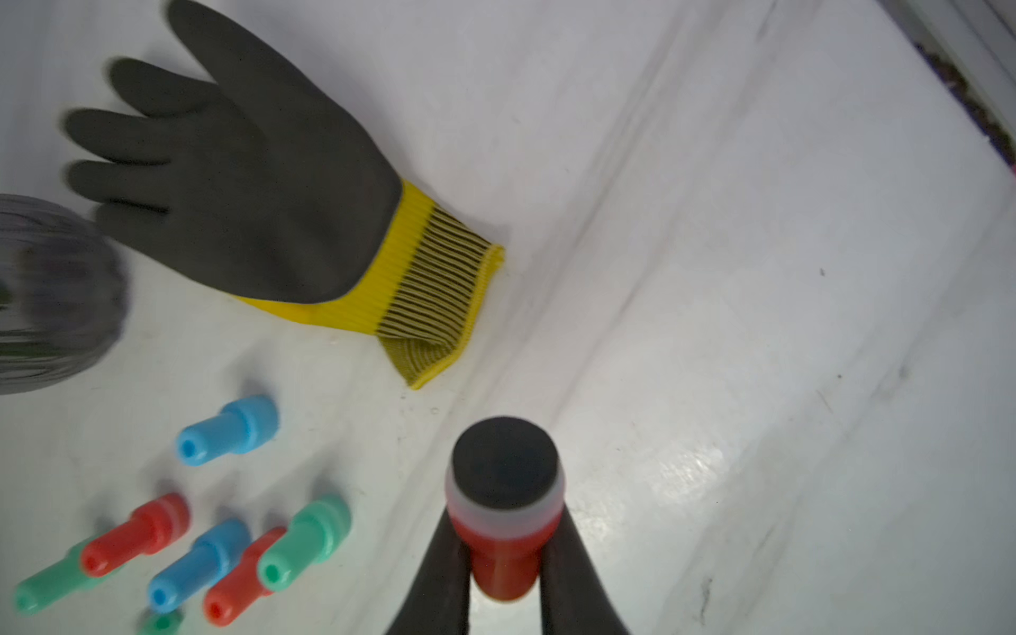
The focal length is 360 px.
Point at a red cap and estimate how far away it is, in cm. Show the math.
Position in the image: (238, 589)
Endpoints: (237, 566), (269, 594)
Apparent size = sqrt((269 - 237)^2 + (594 - 566)^2) = 43 px
Actual size: about 2.1 cm
Distance = focal length * actual size / apparent size = 360 * 2.1 / 43 = 17.6 cm
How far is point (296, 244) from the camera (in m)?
0.171
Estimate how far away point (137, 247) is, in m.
0.190
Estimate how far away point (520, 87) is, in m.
0.165
